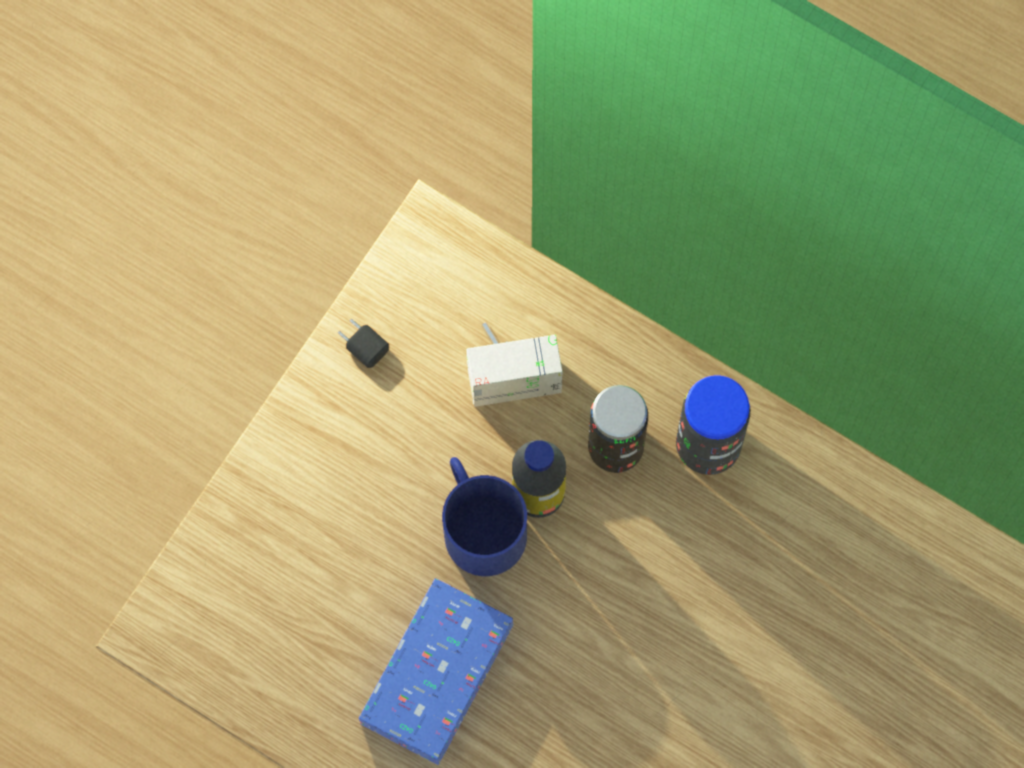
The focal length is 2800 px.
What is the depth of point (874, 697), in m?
2.961
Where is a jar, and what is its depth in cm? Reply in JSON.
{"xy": [713, 425], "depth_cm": 288.8}
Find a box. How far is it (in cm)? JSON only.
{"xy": [436, 671], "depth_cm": 293.2}
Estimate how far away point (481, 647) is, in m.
2.939
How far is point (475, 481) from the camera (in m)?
2.950
